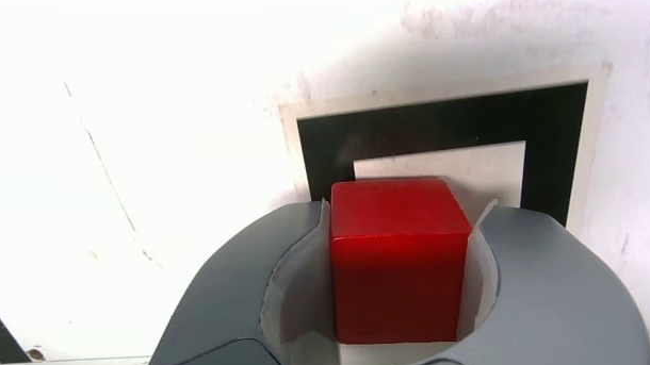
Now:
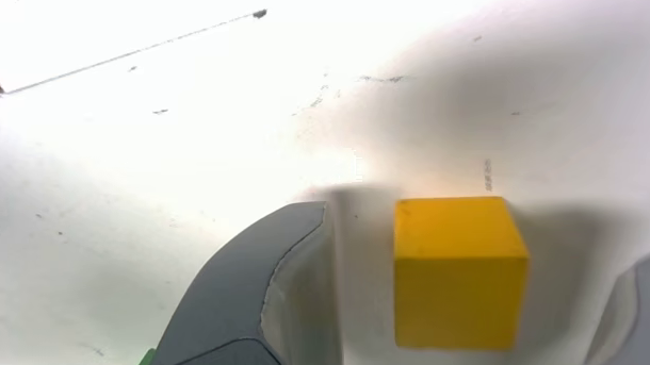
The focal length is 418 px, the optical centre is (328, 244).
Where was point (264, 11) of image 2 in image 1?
hidden
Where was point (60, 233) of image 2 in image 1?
out of view
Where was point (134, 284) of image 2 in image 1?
out of view
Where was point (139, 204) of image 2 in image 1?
out of view
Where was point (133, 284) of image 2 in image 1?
out of view
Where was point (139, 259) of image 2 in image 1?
out of view
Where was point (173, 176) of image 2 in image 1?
out of view
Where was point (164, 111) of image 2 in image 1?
out of view
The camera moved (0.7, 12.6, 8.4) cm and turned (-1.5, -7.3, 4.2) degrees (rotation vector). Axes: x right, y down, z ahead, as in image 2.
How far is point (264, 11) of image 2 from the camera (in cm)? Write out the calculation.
Match in image 1: hidden, so can't triangulate
Depth by eye ≈ 13.1 cm
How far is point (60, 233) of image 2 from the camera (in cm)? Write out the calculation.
Match in image 1: out of view, so can't triangulate
Depth by eye ≈ 19.4 cm
